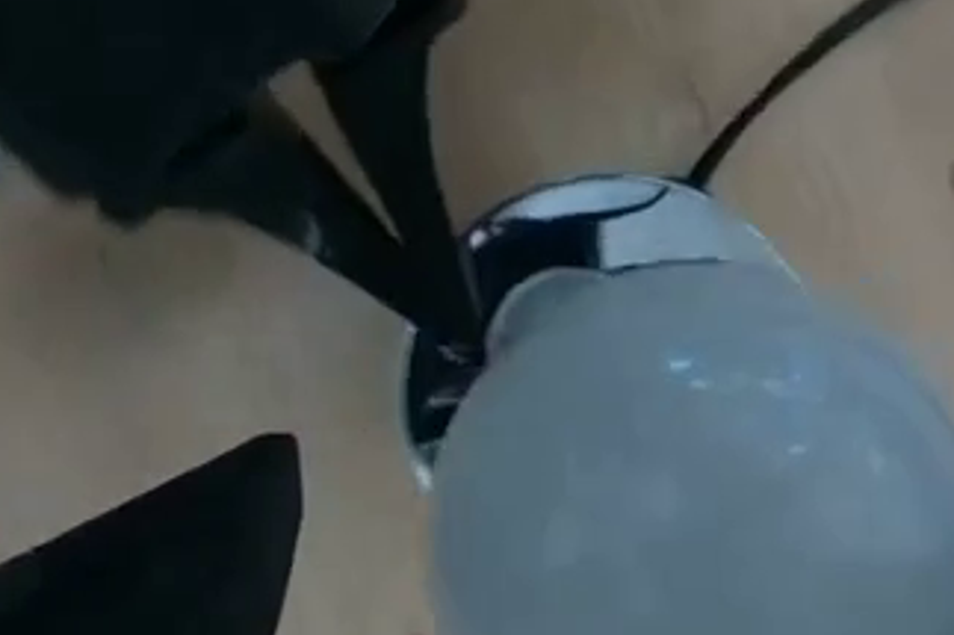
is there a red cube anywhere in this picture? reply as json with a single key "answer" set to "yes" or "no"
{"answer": "no"}

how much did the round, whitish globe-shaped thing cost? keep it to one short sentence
i can't tell its price from a photo.

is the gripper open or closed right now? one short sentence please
the gripper looks open.

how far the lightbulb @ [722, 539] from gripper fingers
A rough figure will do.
1 inch

